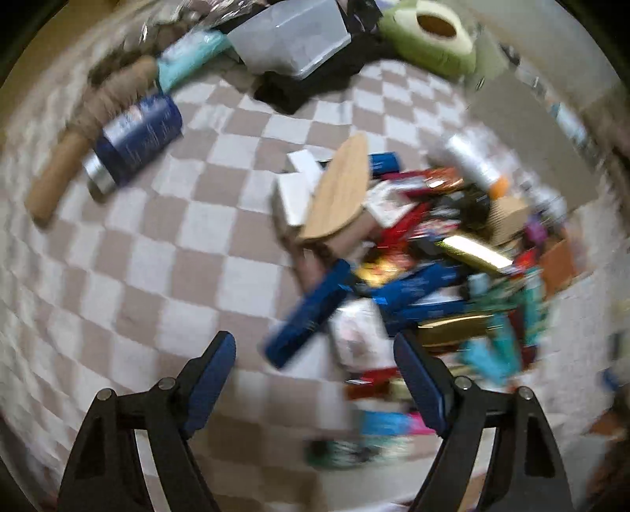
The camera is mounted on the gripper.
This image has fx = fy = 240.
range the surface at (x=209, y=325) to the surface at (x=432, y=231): 17cm.
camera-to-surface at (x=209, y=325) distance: 15cm.
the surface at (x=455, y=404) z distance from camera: 6cm.
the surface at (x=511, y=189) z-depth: 23cm.
